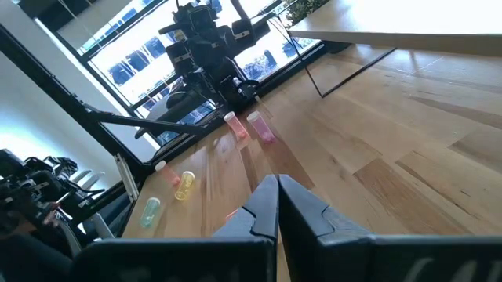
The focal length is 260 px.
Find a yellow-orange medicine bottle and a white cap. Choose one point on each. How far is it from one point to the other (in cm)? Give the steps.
Yellow-orange medicine bottle: at (182, 193), depth: about 52.8 cm
White cap: at (161, 164), depth: about 61.1 cm
Difference in the image plane: about 9.1 cm
Depth difference = 61.1 - 52.8 = 8.3 cm
Total distance = sqrt(difference in the image plane^2 + depth difference^2) = sqrt(9.1^2 + 8.3^2) = 12.3 cm
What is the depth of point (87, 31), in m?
3.121
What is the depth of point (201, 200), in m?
0.471
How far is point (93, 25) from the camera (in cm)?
312.0
